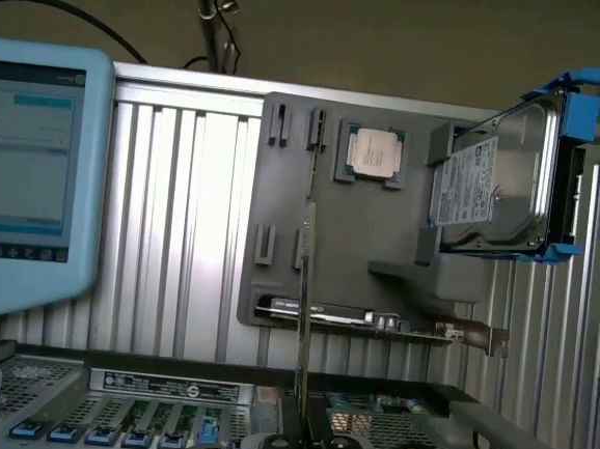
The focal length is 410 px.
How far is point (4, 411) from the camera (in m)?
0.26
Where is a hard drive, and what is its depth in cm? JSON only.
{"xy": [503, 191], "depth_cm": 27.5}
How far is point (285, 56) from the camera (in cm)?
123.8
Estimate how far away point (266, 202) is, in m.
0.37
